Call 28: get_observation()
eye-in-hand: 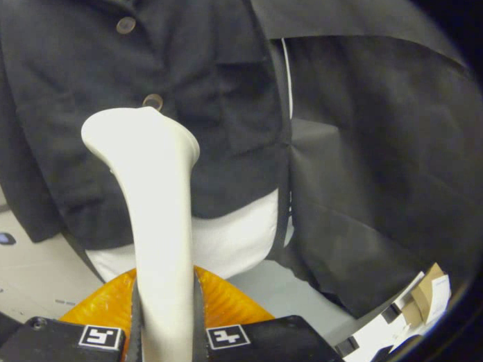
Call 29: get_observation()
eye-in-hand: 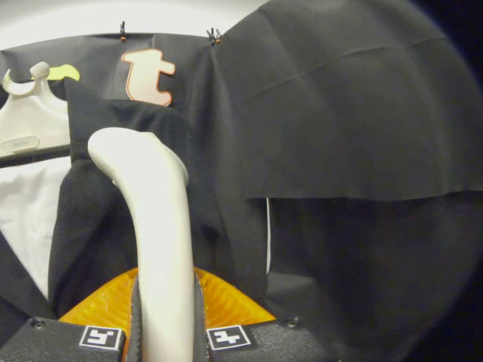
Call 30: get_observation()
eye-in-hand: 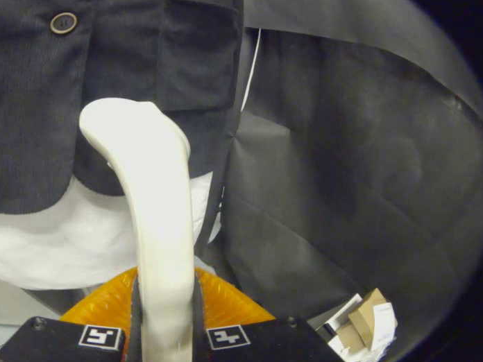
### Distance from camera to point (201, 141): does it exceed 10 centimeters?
yes

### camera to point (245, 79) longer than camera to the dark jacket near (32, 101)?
yes

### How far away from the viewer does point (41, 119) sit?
12.1 centimeters

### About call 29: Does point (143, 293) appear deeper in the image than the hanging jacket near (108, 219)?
no

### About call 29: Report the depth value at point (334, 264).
60.4 centimeters

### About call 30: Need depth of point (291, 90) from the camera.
66.7 centimeters

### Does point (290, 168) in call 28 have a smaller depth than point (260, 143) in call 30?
no

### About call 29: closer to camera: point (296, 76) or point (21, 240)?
point (21, 240)

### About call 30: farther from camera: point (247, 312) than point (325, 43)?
no

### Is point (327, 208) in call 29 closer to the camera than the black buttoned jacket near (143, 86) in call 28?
no

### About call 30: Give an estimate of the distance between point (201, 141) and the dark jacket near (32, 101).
18.9 centimeters

